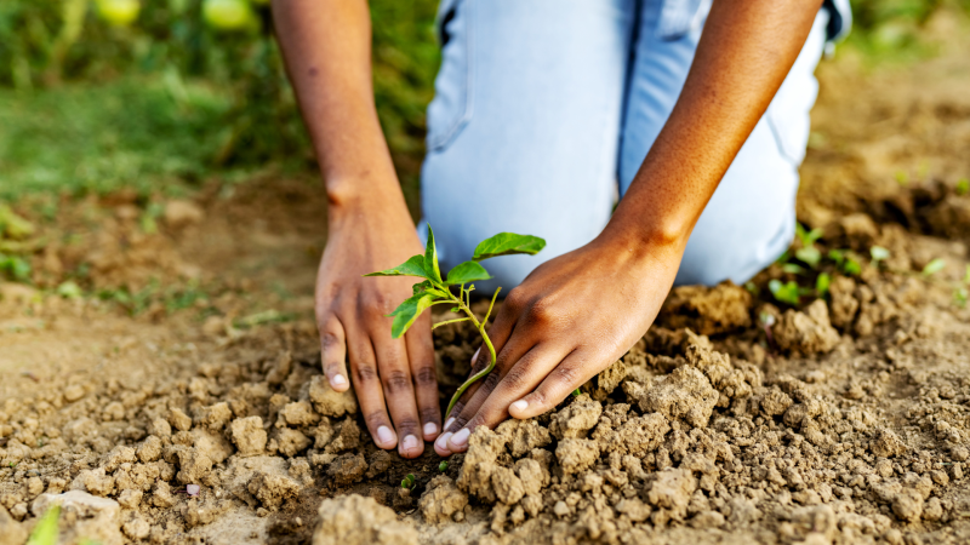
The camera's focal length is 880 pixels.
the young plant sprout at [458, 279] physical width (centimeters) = 10
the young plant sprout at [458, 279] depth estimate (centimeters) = 60
